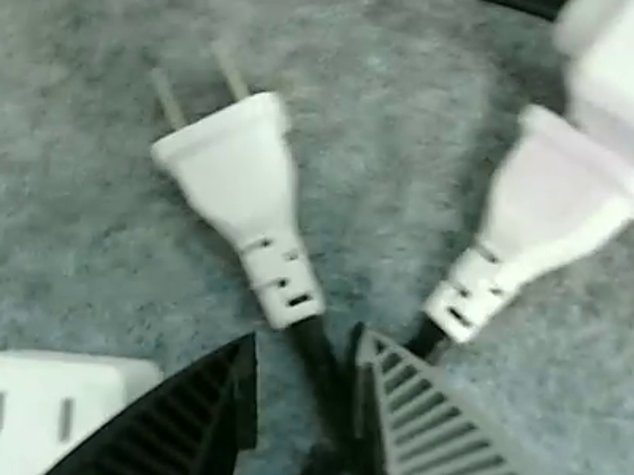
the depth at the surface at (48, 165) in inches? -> 6.8
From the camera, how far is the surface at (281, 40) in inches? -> 6.6
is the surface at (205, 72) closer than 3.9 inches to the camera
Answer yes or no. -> no
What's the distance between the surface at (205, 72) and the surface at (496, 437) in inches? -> 4.2
